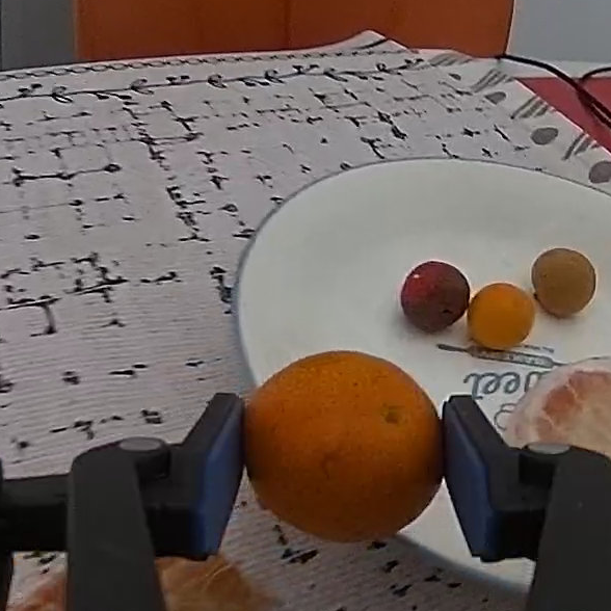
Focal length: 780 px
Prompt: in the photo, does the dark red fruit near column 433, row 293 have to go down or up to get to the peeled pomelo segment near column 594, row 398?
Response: down

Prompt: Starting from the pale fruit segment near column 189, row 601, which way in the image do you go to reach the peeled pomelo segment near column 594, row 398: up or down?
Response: up

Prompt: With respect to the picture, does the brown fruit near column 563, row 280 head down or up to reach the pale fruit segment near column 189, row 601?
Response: down

